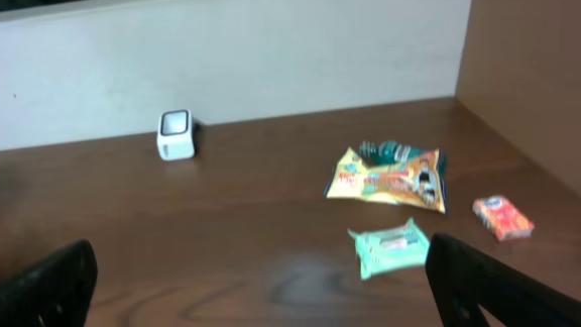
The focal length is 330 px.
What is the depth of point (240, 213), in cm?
66.0
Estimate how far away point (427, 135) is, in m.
0.793
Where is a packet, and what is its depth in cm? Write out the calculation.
Location: (391, 249)
Opposite edges: (357, 254), (425, 237)
Size in the image = √((425 − 357)² + (254 − 237)²) = 70 px
True size ≈ 11.6 cm
Distance = focal length × true size ÷ size in the image = 330 × 11.6 ÷ 70 = 54.7 cm
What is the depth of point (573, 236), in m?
0.523
